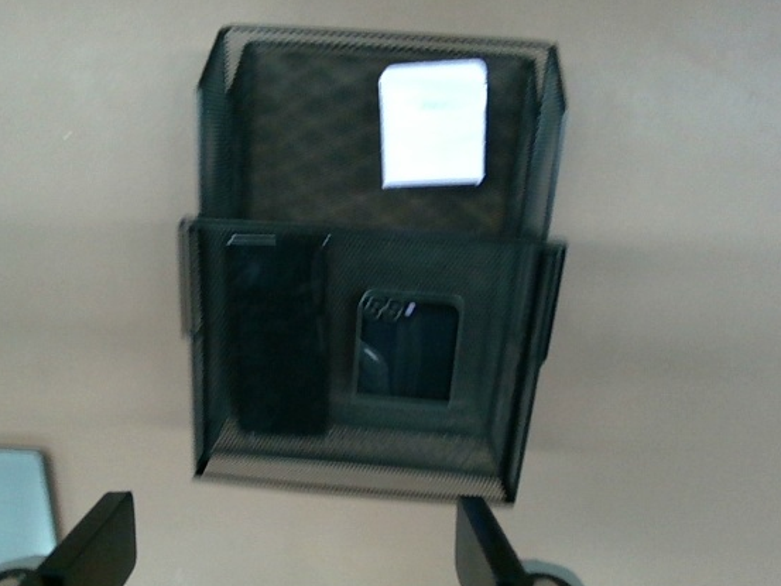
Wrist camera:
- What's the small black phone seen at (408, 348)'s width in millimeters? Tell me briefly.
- Around 70 mm, I'd say.
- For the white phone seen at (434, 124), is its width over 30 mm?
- Yes.
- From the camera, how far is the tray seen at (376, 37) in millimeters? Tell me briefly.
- 456 mm.
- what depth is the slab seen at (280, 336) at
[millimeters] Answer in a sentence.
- The camera is 406 mm from the slab seen at (280, 336).
